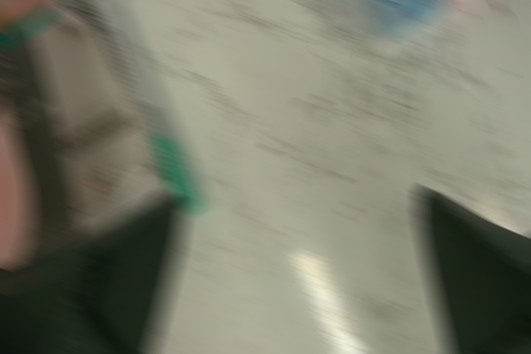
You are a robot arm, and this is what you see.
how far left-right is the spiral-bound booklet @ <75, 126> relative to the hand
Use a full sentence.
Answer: To line the gripper up with the spiral-bound booklet @ <75, 126>, it needs to move 0.247 m to the left.
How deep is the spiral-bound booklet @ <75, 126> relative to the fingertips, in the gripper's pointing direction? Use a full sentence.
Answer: Looking down the gripper's axis, the fingertips are behind the spiral-bound booklet @ <75, 126> by 0.225 m.
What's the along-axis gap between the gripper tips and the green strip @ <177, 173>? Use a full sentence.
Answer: Measured along the approach axis, the fingertips are short of the green strip @ <177, 173> by 0.177 m.
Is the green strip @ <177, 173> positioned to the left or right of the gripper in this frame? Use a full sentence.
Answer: Aligning the TCP with the green strip @ <177, 173> requires a shift to the left.
